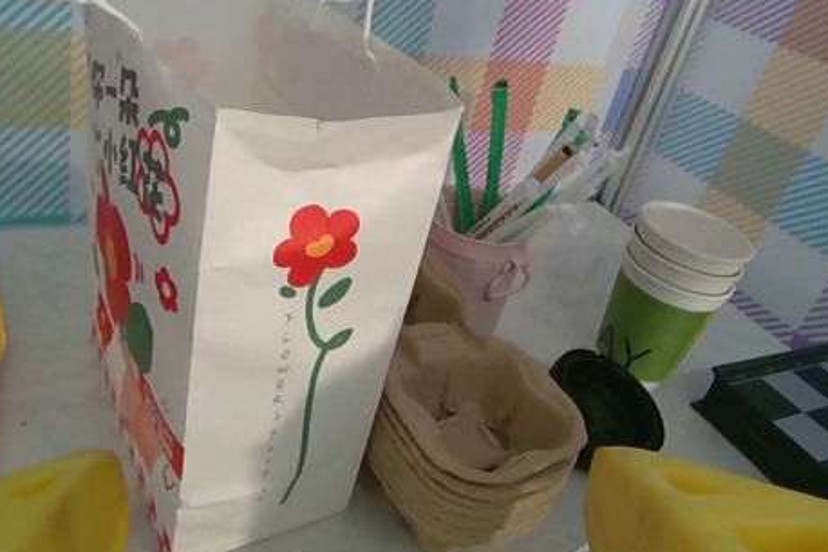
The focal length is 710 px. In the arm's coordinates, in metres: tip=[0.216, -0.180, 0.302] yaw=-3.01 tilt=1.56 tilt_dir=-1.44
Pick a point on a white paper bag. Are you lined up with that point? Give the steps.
White paper bag: pixel (273, 143)
Spot straight below the gripper: below the image
Gap right in the image ≈ -0.023 m
Gap up in the image ≈ 0.182 m
Image right, in the arm's axes = (cos(yaw), sin(yaw)) = (cos(-3.01), sin(-3.01)) = (-0.991, -0.131)
Image up, in the arm's axes = (-sin(yaw), cos(yaw)) = (0.131, -0.991)
Move = gap right × image right + gap up × image up = -0.023 × (-0.991, -0.131) + 0.182 × (0.131, -0.991) = (0.047, -0.177) m
Target = tip + move = (0.216, -0.180) + (0.047, -0.177) = (0.263, -0.357) m
Length of the move = √(0.047² + (-0.177)²) = 0.183 m
Lined up (within 0.02 m)? 0.183 ≥ 0.02, so no
